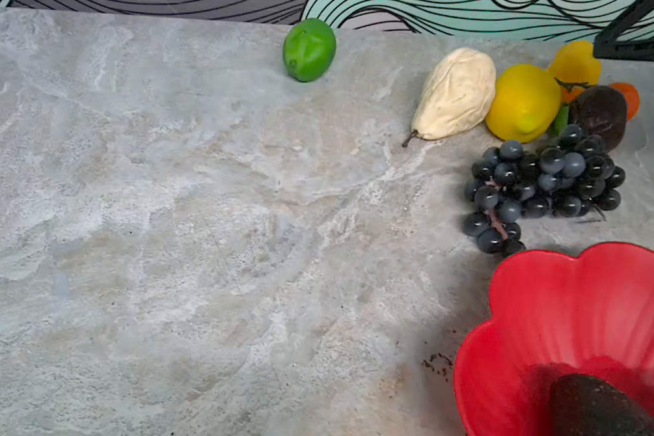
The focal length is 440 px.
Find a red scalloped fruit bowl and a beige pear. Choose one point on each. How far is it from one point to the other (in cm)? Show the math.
Red scalloped fruit bowl: pixel (611, 313), depth ≈ 31.1 cm
Beige pear: pixel (459, 88), depth ≈ 41.7 cm
Offset in the image plane ≈ 20.2 cm
Depth offset = 41.7 − 31.1 = 10.6 cm
Distance = √(offset in the image plane² + depth offset²) = √(20.2² + 10.6²) = 22.8 cm
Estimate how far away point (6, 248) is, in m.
0.316
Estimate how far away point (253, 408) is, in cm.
26.9
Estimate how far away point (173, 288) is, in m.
0.311
